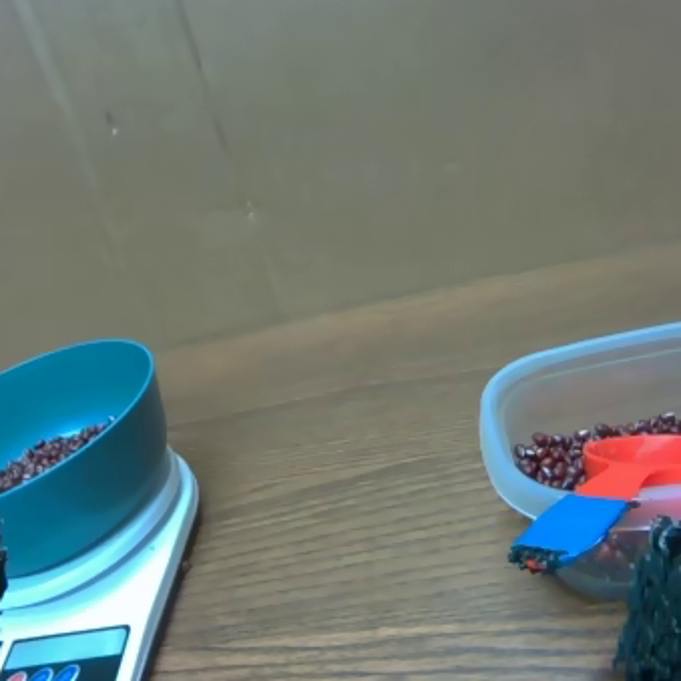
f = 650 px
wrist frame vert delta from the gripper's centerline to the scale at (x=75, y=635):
Down 20.4 cm.
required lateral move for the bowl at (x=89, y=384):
Left.
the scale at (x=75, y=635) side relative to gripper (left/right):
Left.
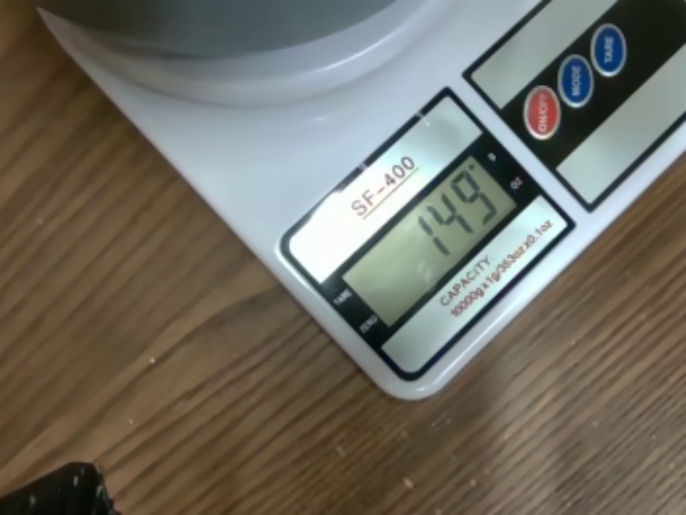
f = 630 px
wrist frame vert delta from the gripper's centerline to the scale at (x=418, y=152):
Up 2.5 cm.
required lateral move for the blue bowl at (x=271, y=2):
Left.
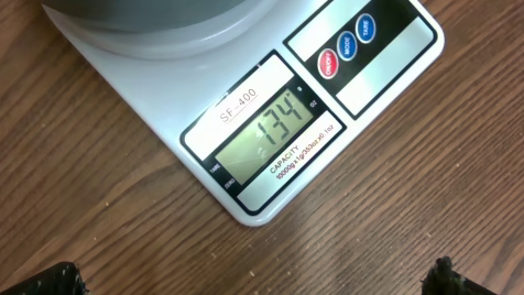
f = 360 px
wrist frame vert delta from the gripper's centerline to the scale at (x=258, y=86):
Up 2.5 cm.
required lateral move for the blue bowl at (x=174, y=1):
Left.
